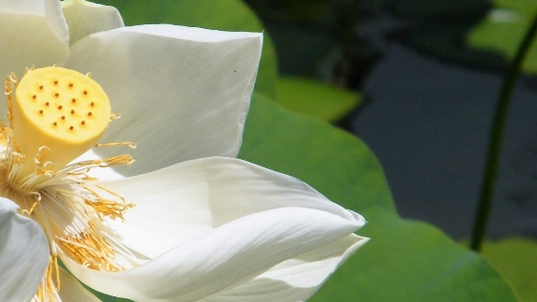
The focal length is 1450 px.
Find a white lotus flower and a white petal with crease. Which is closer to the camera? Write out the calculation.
White lotus flower: at (68, 175), depth ≈ 53.1 cm
White petal with crease: at (222, 257), depth ≈ 45.9 cm
Compare the depths: 45.9 < 53.1
Closer to the camera: white petal with crease
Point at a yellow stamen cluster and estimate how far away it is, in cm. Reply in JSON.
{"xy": [44, 167], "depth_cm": 50.7}
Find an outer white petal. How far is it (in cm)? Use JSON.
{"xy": [222, 239], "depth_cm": 46.0}
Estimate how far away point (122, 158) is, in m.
0.54
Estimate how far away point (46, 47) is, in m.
0.54
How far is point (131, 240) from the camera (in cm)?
53.1
